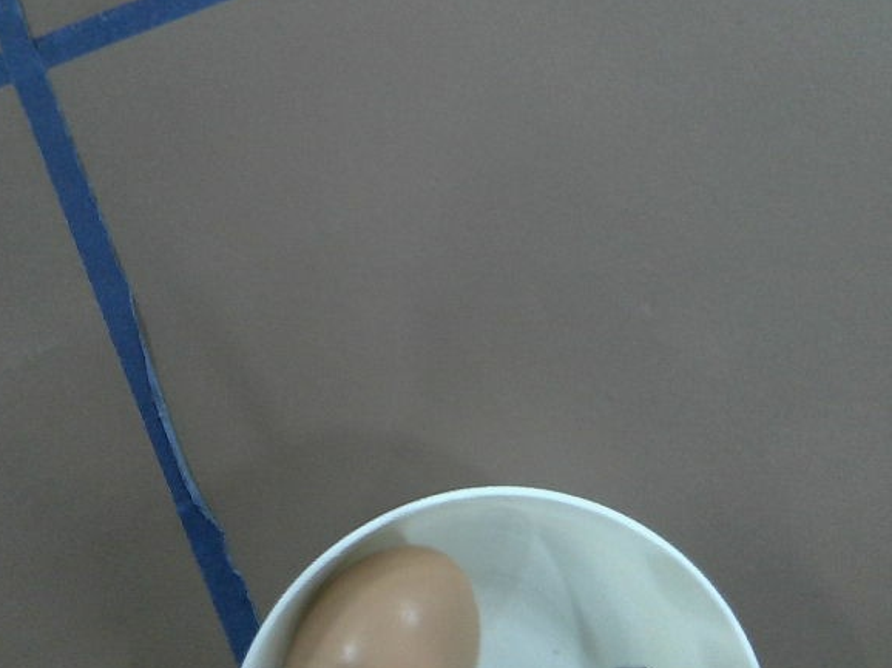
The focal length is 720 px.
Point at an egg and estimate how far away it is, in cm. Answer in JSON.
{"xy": [389, 616], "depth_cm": 16.5}
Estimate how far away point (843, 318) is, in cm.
21.3
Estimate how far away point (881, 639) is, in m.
0.206
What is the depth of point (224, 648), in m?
0.200
